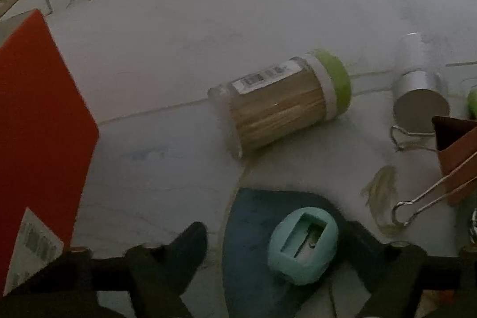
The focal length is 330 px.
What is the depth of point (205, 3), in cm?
36.1
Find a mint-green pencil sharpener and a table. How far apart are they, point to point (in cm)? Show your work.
Mint-green pencil sharpener: pixel (304, 245), depth ~ 14.5 cm
Table: pixel (261, 0), depth ~ 35.5 cm
Gap in the image plane ~ 21.6 cm
Depth gap = 35.5 - 14.5 = 21.0 cm
Distance = sqrt(gap in the image plane**2 + depth gap**2) = sqrt(21.6**2 + 21.0**2) = 30.1 cm
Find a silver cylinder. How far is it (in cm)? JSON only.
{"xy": [420, 93], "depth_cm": 18.7}
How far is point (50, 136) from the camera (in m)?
0.161
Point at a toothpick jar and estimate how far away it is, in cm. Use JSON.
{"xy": [281, 102], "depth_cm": 18.4}
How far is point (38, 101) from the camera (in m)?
0.150
